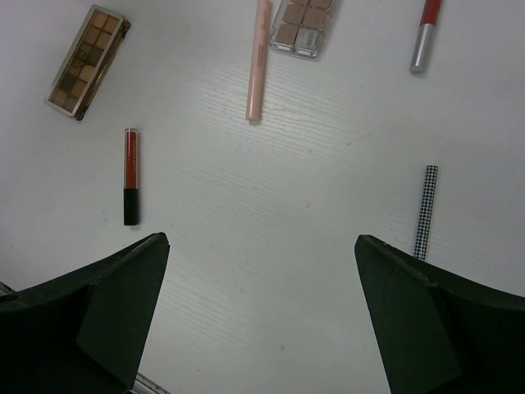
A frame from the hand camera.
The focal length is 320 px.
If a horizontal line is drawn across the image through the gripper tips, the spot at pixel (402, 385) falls below it.
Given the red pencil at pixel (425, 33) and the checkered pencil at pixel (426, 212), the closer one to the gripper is the checkered pencil.
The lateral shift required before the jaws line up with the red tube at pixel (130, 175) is 13.6 centimetres left.
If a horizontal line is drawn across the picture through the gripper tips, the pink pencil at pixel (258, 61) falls above it.
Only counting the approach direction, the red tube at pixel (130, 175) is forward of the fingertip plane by 15.3 centimetres.
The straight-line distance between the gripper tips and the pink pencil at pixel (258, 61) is 22.6 centimetres.
